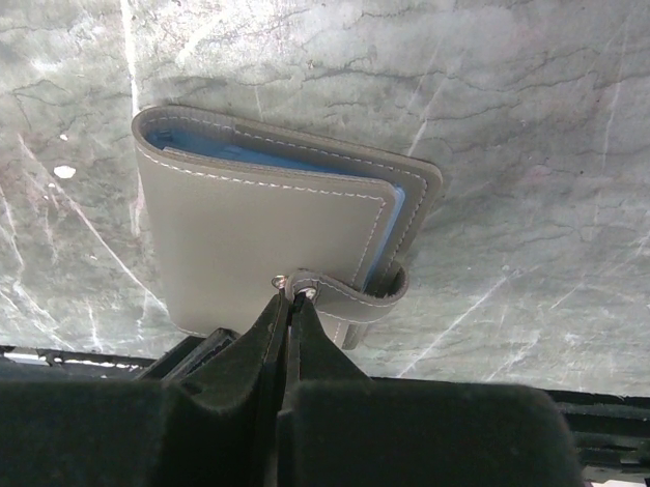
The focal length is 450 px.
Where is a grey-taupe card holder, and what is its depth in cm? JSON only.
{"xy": [278, 202], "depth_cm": 12.0}
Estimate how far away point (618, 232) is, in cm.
13.2
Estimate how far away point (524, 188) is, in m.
0.124
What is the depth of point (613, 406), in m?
0.214
